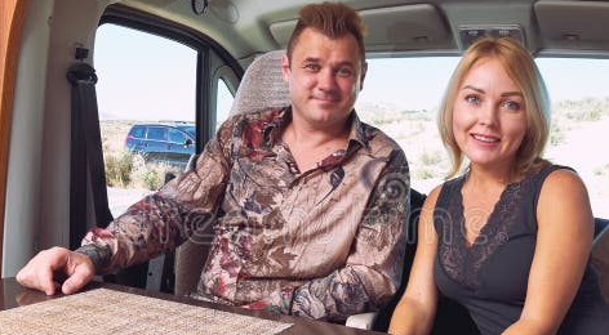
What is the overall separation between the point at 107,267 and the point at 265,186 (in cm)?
53

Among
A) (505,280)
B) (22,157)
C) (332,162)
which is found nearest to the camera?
(505,280)

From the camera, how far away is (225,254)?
199cm

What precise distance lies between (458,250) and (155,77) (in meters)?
2.10

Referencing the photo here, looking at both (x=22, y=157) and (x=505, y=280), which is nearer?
(x=505, y=280)

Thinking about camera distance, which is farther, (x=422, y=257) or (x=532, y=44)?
(x=532, y=44)

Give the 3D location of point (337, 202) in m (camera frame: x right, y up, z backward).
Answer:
(0.09, -0.10, -1.91)

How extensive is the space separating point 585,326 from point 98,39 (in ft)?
7.24

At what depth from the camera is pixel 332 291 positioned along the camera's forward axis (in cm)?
172

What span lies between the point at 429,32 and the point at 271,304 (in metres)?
1.79

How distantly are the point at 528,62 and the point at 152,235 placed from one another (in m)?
1.11

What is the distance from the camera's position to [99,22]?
9.65 ft

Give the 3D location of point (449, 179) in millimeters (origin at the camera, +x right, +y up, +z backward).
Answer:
(395, -34, -1816)

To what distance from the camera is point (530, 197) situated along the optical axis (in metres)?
1.53

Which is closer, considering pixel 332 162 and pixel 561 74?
pixel 332 162

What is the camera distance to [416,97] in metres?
3.48

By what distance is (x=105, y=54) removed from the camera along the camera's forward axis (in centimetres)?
301

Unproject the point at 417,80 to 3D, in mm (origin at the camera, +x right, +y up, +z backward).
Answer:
(581, 446, -3469)

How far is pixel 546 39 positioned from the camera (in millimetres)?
3036

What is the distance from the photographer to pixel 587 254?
1.47 m

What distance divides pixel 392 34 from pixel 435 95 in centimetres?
44

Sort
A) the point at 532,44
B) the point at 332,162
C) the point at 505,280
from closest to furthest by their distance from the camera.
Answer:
the point at 505,280, the point at 332,162, the point at 532,44

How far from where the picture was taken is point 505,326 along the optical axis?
1.53 meters
